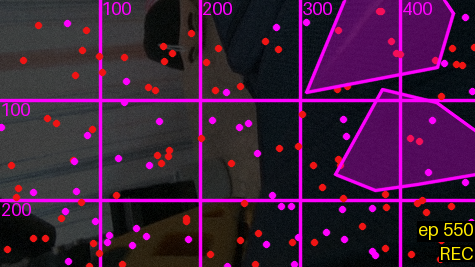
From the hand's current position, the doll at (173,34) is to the left.
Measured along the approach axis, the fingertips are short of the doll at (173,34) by 403mm.
